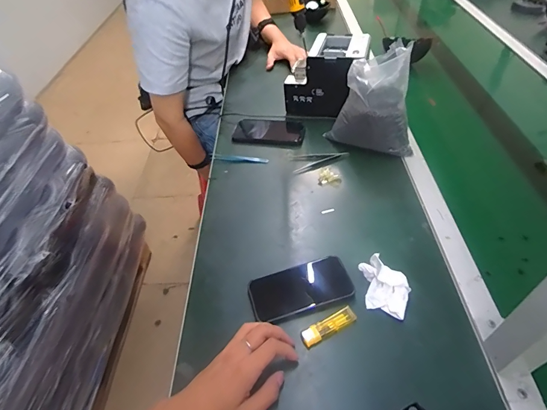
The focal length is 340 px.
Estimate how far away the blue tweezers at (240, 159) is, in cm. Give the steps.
Edge pixels: (212, 158), (268, 160)
True span parallel to the image plane ≈ 12.0 cm
Apparent span = √((268 − 212)² + (160 − 158)²) = 56 px
Distance from the camera = focal length × true span / apparent span = 340 × 12.0 / 56 = 72.9 cm
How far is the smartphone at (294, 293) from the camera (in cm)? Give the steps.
Edge pixels: (251, 304), (347, 273)
True span parallel to the image plane ≈ 15.1 cm
Apparent span = √((347 − 251)² + (304 − 273)²) = 101 px
Distance from the camera = focal length × true span / apparent span = 340 × 15.1 / 101 = 50.8 cm
